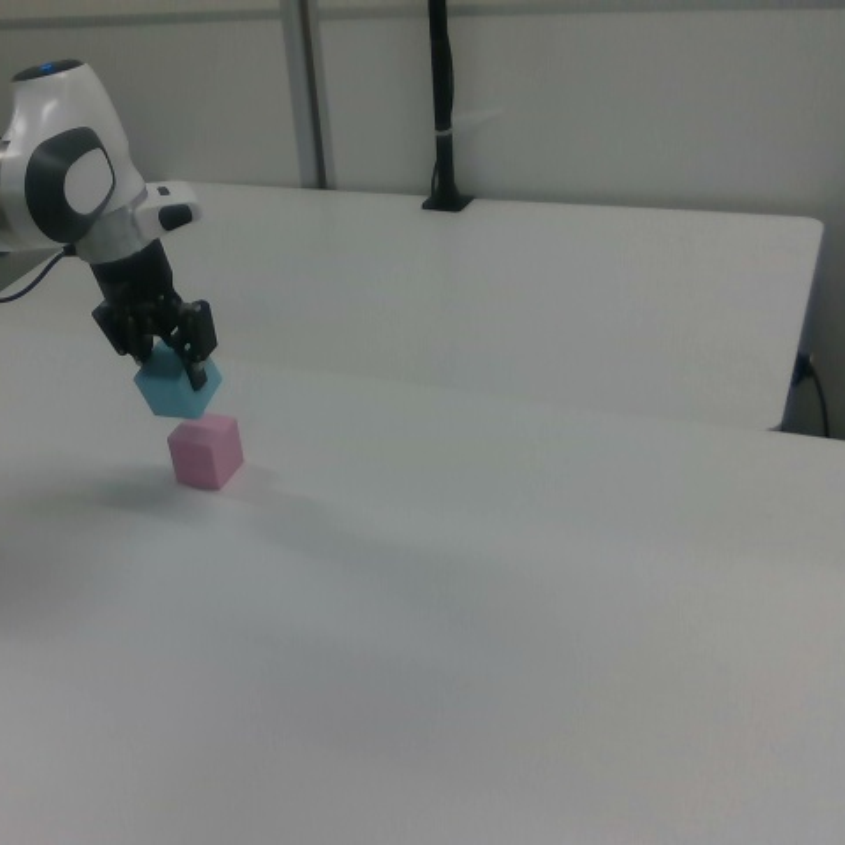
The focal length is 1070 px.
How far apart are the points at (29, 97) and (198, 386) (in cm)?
34.5
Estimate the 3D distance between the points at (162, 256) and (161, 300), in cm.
4.4
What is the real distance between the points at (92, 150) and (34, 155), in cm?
5.7
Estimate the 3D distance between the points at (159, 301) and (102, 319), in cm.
8.9
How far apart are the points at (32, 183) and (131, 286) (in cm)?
18.2
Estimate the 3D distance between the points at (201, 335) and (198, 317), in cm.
2.2
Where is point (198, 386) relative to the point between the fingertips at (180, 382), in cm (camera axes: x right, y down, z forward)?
2.2, 0.5, -2.7
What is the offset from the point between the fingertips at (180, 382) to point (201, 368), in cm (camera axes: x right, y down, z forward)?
2.6, -1.4, -3.6
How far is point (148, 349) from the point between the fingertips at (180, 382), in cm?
5.0
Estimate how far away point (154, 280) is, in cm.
105.6
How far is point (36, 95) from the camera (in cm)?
92.7
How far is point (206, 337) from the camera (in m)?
1.105
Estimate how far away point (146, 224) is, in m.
1.020
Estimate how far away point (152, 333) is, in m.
1.112
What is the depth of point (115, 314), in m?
1.132
